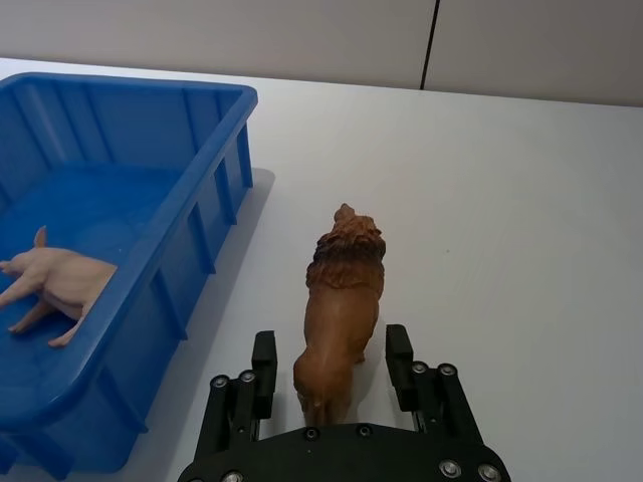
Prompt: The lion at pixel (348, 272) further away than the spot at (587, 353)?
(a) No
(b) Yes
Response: (a)

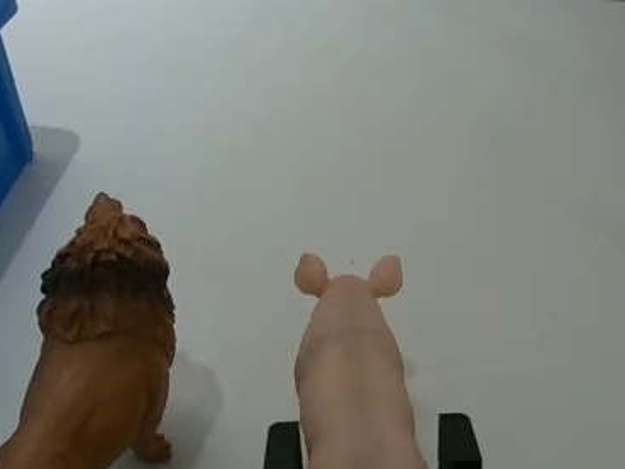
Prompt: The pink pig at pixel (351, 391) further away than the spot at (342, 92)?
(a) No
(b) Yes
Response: (a)

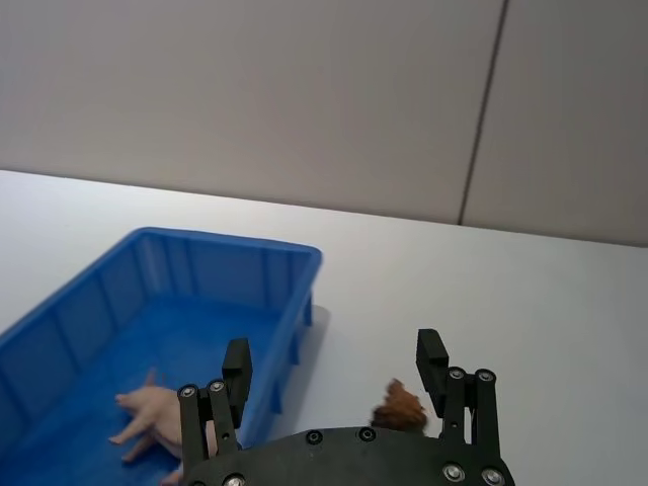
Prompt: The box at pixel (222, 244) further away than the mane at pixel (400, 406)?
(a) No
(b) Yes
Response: (b)

